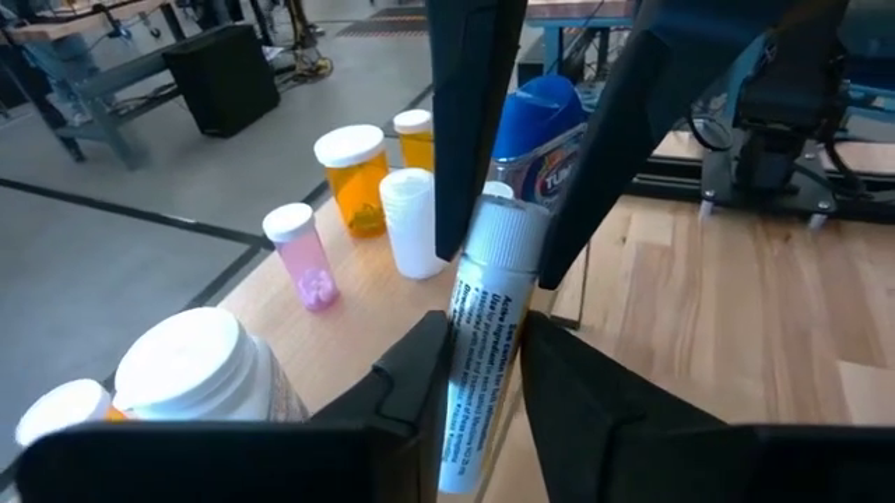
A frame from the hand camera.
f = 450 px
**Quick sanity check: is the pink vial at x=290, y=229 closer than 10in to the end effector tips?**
yes

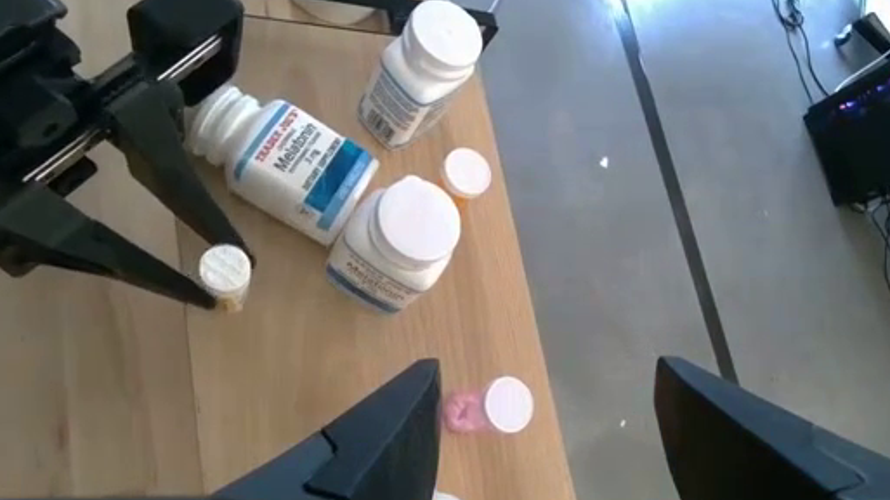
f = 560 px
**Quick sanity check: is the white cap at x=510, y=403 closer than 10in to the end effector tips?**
yes

